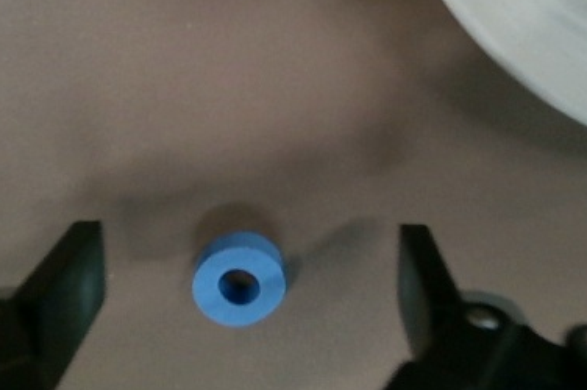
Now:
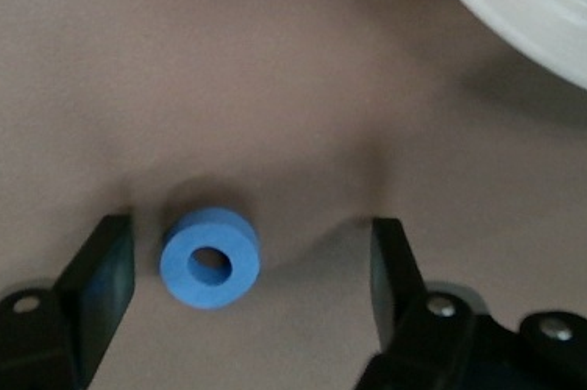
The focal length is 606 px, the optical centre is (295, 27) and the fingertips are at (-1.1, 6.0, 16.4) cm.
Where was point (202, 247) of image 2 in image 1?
[232, 270]
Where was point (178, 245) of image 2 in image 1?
[210, 268]
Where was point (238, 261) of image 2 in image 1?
[265, 282]
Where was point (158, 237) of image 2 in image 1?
[189, 260]
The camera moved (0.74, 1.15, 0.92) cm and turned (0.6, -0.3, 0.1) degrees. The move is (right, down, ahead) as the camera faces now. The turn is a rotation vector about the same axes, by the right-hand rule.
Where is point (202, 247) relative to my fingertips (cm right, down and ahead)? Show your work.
In image 1: (232, 270)
Lens distortion: small
With the camera's turn undone = (232, 270) rotated by (-0.6, 0.3, -0.1) degrees = (235, 277)
Disparity in x = 235 - 202 = 33 px
Pixels from centre = 235 - 295 = -60 px
Depth = (focal length × move right - pixels from centre × move ahead) / disparity = (606 × 0.74 - (-60) × 0.92) / 33 = (448.44 - (-55.2)) / 33 = 503.64 / 33 = 15.3 cm
Right of the camera = (x - centre x) × depth / focal length = (202 - 295) × 15.3 / 606 = -2.3 cm
Down from the camera = (y - centre y) × depth / focal length = (247 - 27) × 15.3 / 606 = 5.6 cm
Offset = (right, down, depth) - fingertips = (-2.3, 5.6, 15.3) - (-1.1, 6.0, 16.4) = (-1.2, -0.4, -1.1) cm
Between the fingers? yes
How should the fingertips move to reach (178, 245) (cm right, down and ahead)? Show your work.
In image 1: (210, 268)
Lens distortion: small
With the camera's turn undone = (210, 268) rotated by (-0.6, 0.3, -0.1) degrees = (213, 275)
Disparity in x = 213 - 178 = 35 px
Pixels from centre = 213 - 295 = -82 px
Depth = (focal length × move right - pixels from centre × move ahead) / disparity = (606 × 0.74 - (-82) × 0.92) / 35 = (448.44 - (-75.44)) / 35 = 523.88 / 35 = 15.0 cm
Right of the camera = (x - centre x) × depth / focal length = (178 - 295) × 15.0 / 606 = -2.9 cm
Down from the camera = (y - centre y) × depth / focal length = (245 - 27) × 15.0 / 606 = 5.4 cm
Offset = (right, down, depth) - fingertips = (-2.9, 5.4, 15.0) - (-1.1, 6.0, 16.4) = (-1.8, -0.6, -1.4) cm
Between the fingers? yes
